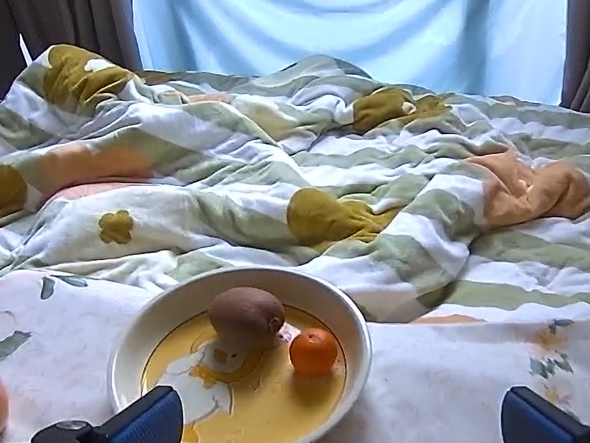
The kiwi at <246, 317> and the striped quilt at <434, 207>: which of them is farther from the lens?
the striped quilt
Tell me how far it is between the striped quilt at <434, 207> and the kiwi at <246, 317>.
18.4 inches
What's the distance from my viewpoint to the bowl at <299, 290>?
17.8 inches
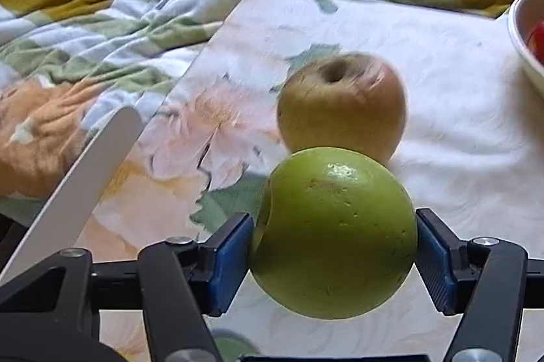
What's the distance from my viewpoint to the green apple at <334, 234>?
4.6 inches
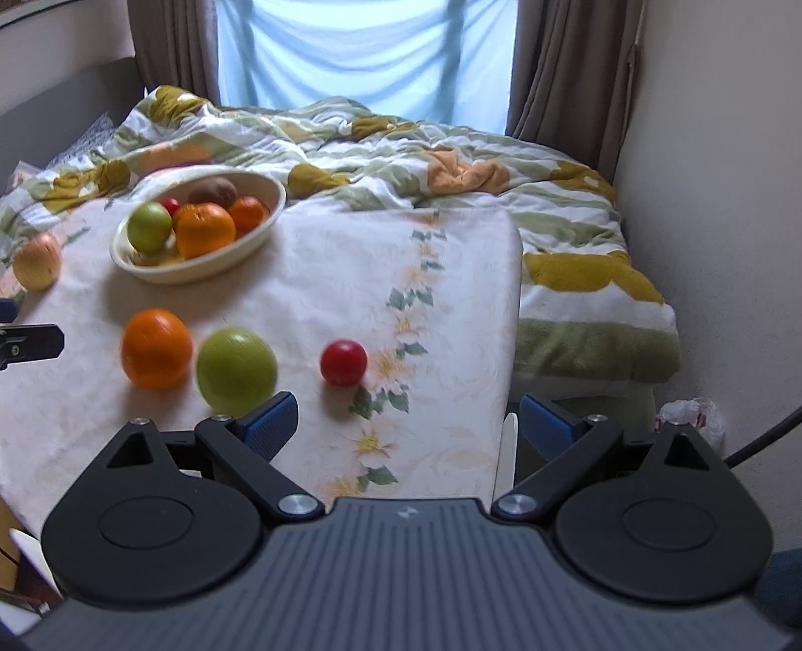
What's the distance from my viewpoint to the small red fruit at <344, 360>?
8.8 inches
